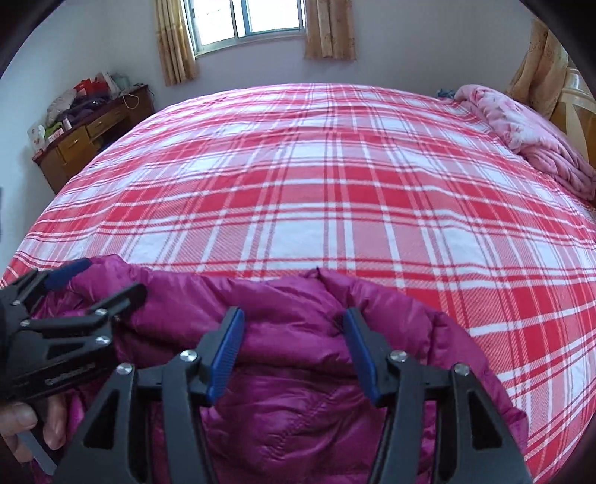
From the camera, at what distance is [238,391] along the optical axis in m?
0.102

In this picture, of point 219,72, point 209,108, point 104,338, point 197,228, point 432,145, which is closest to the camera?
point 104,338

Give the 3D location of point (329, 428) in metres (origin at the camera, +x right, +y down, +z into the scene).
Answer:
(0.019, 0.087, 0.089)

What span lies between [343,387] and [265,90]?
0.955 meters

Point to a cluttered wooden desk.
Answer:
[82, 138]

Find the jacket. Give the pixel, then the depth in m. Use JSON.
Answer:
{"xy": [298, 417], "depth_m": 0.090}

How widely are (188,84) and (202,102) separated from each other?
1226 millimetres

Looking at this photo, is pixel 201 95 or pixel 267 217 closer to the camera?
pixel 267 217

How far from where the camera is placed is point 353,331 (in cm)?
9.8

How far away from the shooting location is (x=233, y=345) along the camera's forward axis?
3.74 inches

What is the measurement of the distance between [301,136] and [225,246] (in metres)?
0.249

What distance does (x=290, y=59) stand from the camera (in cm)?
122.6

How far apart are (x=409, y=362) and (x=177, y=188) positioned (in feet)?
1.033

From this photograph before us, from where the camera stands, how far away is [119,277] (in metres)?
0.138

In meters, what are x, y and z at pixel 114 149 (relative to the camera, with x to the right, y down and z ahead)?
(-0.595, -0.358, 0.537)

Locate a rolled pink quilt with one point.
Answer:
(540, 145)

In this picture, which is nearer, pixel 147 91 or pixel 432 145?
pixel 432 145

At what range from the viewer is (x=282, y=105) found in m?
0.510

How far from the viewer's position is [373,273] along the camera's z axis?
16.7 centimetres

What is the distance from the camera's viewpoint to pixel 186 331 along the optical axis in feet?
0.375
